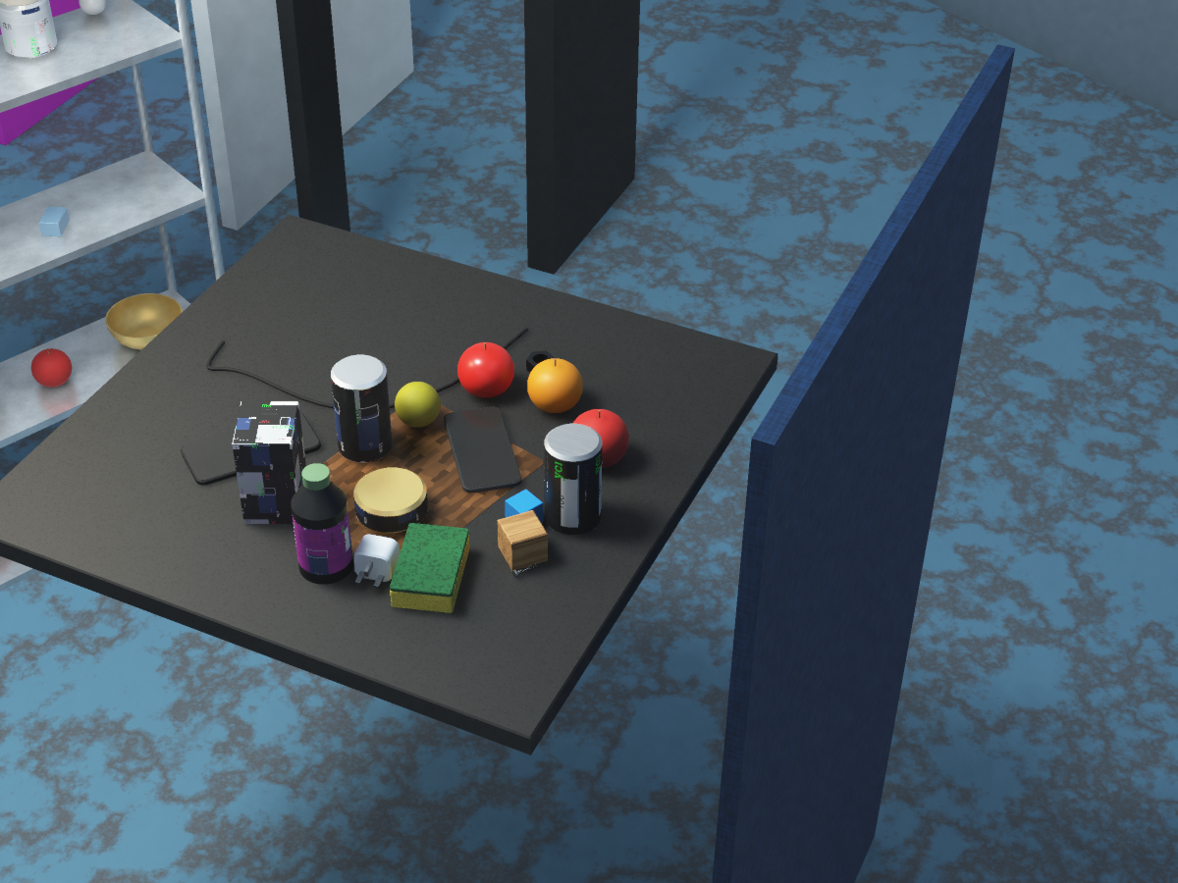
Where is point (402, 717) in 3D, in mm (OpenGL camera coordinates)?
(-314, -466, -3109)

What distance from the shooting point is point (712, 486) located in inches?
140.35

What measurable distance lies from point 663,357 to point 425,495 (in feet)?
1.39

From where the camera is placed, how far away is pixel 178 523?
7.070 ft

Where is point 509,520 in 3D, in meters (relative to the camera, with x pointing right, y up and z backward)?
(-0.090, -0.090, -2.100)

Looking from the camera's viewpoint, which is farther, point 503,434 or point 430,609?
point 503,434

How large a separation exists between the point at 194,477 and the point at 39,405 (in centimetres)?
113.7

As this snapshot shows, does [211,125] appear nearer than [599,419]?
No

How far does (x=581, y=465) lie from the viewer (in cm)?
207.2

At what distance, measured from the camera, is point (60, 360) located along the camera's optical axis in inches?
127.35

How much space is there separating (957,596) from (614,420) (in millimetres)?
1339

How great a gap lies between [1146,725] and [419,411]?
1524mm

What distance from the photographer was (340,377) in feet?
7.12

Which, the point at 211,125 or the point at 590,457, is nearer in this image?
the point at 590,457

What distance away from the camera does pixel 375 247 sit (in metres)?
2.59

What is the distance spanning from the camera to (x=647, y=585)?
3.36 metres

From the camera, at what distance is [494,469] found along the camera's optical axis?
222.0 cm
